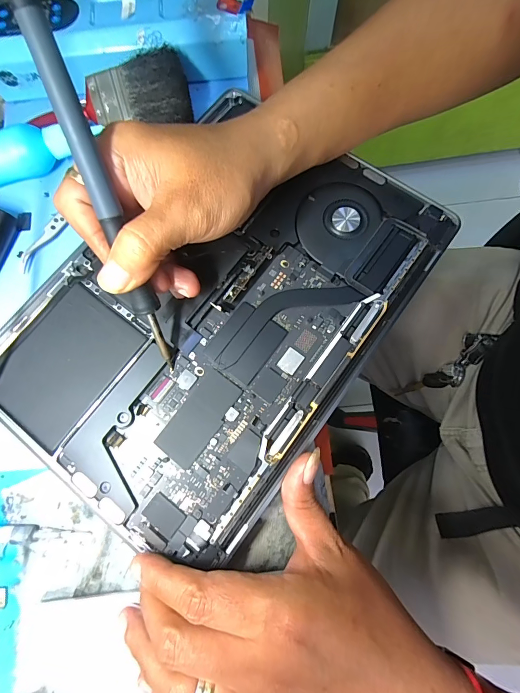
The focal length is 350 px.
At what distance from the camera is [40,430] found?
21.6 cm

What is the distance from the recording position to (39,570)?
0.714 feet

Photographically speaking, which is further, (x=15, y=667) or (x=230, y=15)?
(x=230, y=15)

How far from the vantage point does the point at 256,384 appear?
0.733ft

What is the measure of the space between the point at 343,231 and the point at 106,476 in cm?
22.5

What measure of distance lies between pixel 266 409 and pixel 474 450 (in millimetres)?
328

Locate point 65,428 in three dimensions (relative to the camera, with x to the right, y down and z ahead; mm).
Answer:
(-123, 51, 215)

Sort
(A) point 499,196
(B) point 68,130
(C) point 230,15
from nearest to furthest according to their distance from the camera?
(B) point 68,130
(C) point 230,15
(A) point 499,196

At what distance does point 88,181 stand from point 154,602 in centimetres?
21.4

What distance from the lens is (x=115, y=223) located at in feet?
0.550

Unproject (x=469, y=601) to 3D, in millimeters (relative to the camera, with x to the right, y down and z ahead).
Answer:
(227, 278, 406)

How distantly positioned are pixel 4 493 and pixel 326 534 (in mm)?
206

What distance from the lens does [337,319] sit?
23.4cm

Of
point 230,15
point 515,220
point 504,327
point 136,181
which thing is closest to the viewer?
point 136,181

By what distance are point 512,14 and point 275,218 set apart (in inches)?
7.60

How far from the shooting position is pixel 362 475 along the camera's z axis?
2.726ft

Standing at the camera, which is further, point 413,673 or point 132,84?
point 132,84

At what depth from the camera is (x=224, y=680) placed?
165 millimetres

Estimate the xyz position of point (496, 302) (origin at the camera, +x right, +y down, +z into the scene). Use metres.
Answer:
(0.285, -0.055, 0.436)

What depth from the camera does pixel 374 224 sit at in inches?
9.77

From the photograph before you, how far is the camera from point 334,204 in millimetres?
250

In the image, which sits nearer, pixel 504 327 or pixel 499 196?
pixel 504 327

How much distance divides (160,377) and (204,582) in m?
0.114
